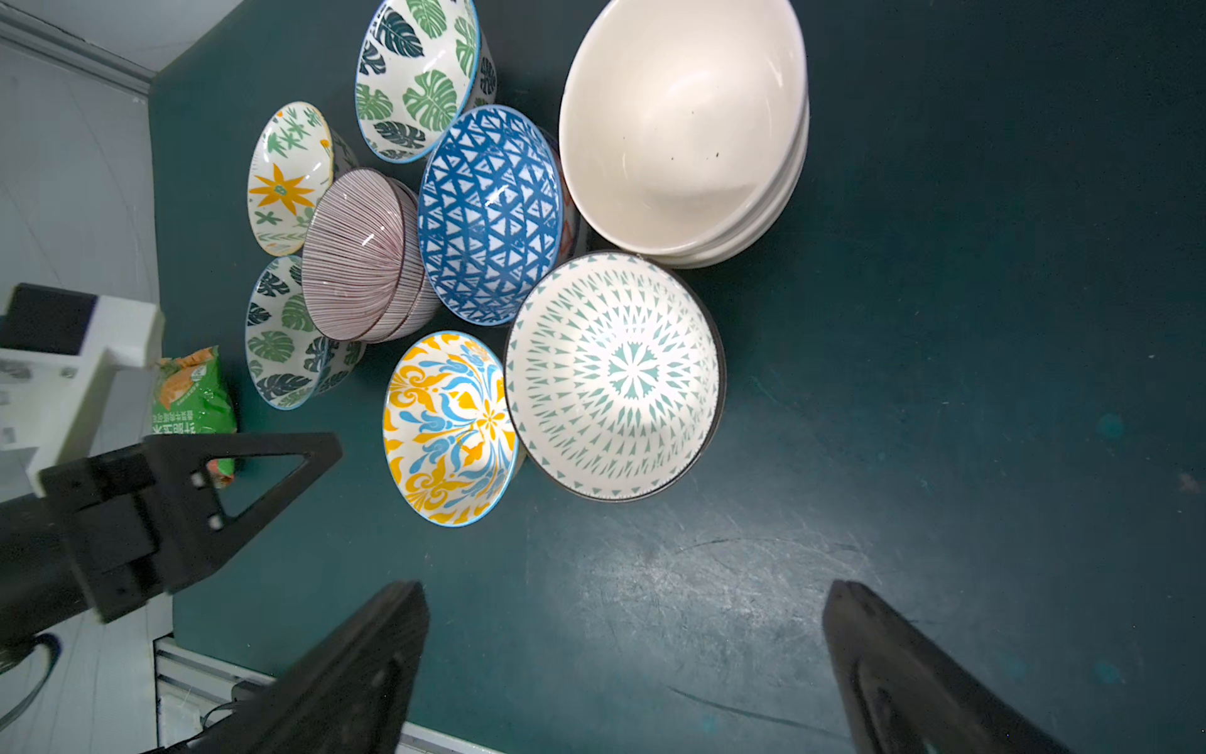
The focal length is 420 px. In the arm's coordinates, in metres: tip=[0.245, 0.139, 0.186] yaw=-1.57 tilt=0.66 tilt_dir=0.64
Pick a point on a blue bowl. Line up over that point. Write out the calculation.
Blue bowl: pixel (492, 200)
Where the gripper would land: (738, 475)
Error right in the picture: about -0.160 m
Error up in the picture: about 0.172 m
Picture right, in the arm's axes = (cos(yaw), sin(yaw)) = (cos(-1.57), sin(-1.57)) = (0.001, -1.000)
Picture up, in the arm's axes = (-sin(yaw), cos(yaw)) = (1.000, 0.001)
Move = error right * picture right + error up * picture up = -0.160 * (0.001, -1.000) + 0.172 * (1.000, 0.001) = (0.172, 0.160) m
New position = tip + move = (0.245, 0.139) + (0.172, 0.160) = (0.417, 0.299) m
Distance to move = sqrt(0.172^2 + 0.160^2) = 0.235 m
Lined up to begin with (within 0.02 m)? 0.235 >= 0.02, so no
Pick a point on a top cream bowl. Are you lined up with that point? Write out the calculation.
Top cream bowl: pixel (680, 105)
Where the gripper would land: (738, 475)
Error right in the picture: about -0.022 m
Error up in the picture: about 0.195 m
Picture right, in the arm's axes = (cos(yaw), sin(yaw)) = (cos(-1.57), sin(-1.57)) = (0.001, -1.000)
Picture up, in the arm's axes = (-sin(yaw), cos(yaw)) = (1.000, 0.001)
Move = error right * picture right + error up * picture up = -0.022 * (0.001, -1.000) + 0.195 * (1.000, 0.001) = (0.195, 0.022) m
New position = tip + move = (0.245, 0.139) + (0.195, 0.022) = (0.440, 0.161) m
Distance to move = sqrt(0.195^2 + 0.022^2) = 0.196 m
Lined up (within 0.02 m)? 0.196 >= 0.02, so no
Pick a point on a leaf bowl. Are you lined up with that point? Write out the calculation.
Leaf bowl: pixel (424, 66)
Where the gripper would land: (738, 475)
Error right in the picture: about -0.239 m
Error up in the picture: about 0.292 m
Picture right, in the arm's axes = (cos(yaw), sin(yaw)) = (cos(-1.57), sin(-1.57)) = (0.001, -1.000)
Picture up, in the arm's axes = (-sin(yaw), cos(yaw)) = (1.000, 0.001)
Move = error right * picture right + error up * picture up = -0.239 * (0.001, -1.000) + 0.292 * (1.000, 0.001) = (0.292, 0.239) m
New position = tip + move = (0.245, 0.139) + (0.292, 0.239) = (0.537, 0.378) m
Distance to move = sqrt(0.292^2 + 0.239^2) = 0.377 m
Lined up (within 0.02 m)? 0.377 >= 0.02, so no
